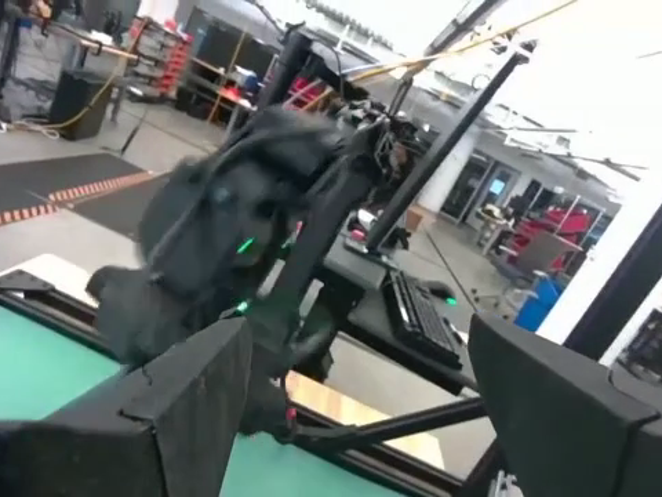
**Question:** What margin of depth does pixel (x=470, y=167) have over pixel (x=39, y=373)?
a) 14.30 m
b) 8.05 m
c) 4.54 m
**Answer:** c)

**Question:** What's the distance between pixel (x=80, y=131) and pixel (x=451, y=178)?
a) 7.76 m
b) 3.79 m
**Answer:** b)

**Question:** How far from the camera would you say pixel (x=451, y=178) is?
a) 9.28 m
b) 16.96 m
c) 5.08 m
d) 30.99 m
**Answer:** c)

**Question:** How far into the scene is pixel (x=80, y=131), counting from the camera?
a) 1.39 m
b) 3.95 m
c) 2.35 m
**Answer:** b)

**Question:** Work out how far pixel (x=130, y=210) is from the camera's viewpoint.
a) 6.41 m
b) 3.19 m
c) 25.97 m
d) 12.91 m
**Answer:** b)

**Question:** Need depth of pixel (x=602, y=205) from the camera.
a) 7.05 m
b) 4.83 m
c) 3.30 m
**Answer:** b)

